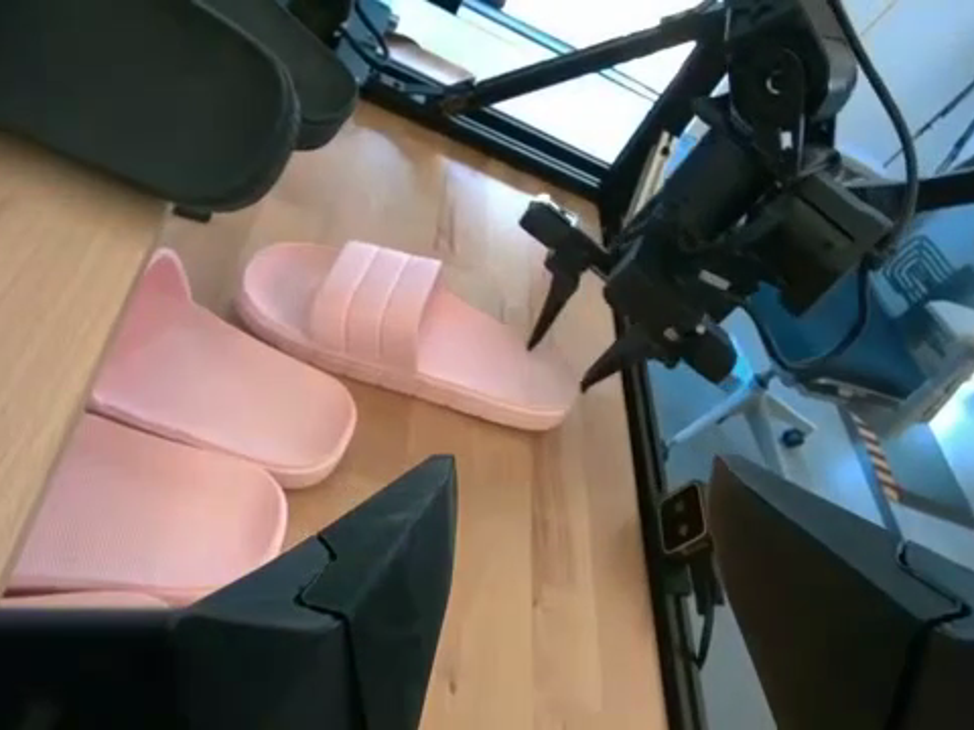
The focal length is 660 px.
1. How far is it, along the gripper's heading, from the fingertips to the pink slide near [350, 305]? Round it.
About 33 cm
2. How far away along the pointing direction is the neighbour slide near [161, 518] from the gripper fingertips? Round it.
About 18 cm
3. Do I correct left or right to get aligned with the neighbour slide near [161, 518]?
Left
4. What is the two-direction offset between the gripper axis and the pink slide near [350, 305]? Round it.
11 cm left, then 5 cm down
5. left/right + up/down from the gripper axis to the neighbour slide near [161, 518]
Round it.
18 cm left, then 12 cm down
